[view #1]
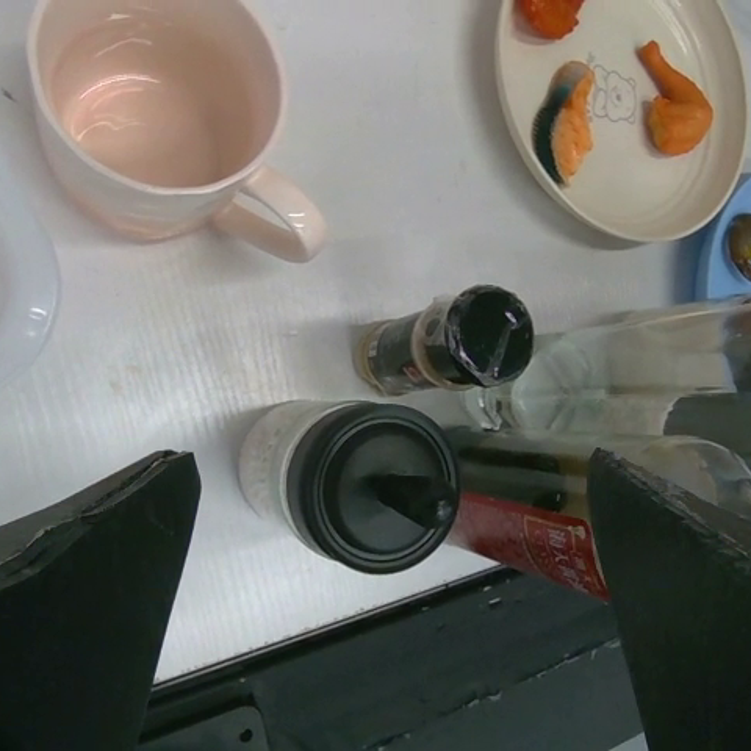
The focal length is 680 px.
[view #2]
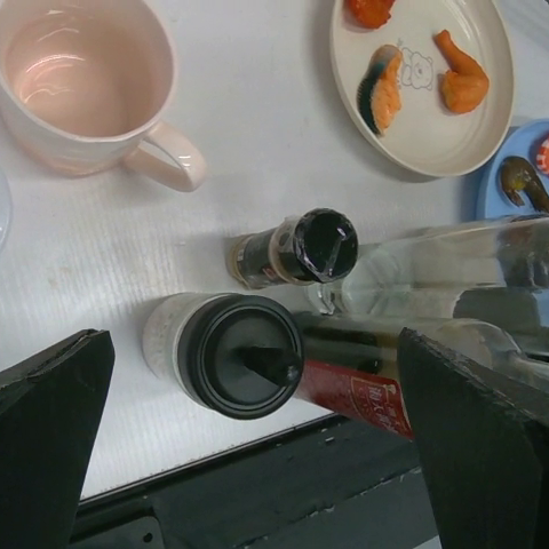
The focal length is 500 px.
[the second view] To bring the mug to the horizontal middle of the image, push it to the right.
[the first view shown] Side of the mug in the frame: left.
